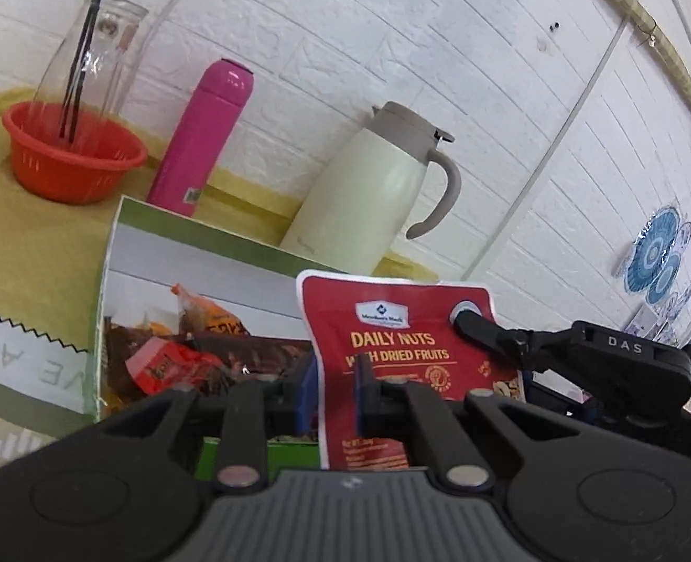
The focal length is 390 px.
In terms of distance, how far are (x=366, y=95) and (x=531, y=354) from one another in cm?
45.2

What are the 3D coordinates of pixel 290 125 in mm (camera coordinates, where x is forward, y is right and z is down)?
(510, -77, -216)

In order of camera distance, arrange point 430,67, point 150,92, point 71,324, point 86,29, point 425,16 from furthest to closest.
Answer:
point 430,67 → point 425,16 → point 150,92 → point 86,29 → point 71,324

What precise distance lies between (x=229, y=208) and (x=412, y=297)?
0.407 m

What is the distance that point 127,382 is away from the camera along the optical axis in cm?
16.6

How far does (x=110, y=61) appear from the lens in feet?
0.969

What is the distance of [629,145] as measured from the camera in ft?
2.313

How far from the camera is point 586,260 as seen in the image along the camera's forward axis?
0.857 metres

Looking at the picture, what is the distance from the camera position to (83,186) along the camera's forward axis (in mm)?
314

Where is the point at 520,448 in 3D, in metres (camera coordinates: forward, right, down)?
(0.065, 0.034, 0.033)

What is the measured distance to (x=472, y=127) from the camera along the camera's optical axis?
0.587 m

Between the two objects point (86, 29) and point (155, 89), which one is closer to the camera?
point (86, 29)

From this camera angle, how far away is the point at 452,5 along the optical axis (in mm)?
465

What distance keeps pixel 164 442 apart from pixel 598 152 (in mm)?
911

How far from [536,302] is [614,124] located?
46.6 centimetres

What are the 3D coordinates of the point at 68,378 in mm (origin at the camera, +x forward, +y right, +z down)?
(187, -166, 60)

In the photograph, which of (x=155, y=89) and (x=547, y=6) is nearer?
(x=155, y=89)

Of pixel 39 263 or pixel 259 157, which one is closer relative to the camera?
pixel 39 263

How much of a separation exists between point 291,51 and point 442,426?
1.681 ft

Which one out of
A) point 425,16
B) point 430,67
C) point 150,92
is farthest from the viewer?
point 430,67

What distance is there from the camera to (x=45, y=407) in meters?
0.160

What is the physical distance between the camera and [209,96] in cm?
38.0

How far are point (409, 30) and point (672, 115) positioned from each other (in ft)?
2.698
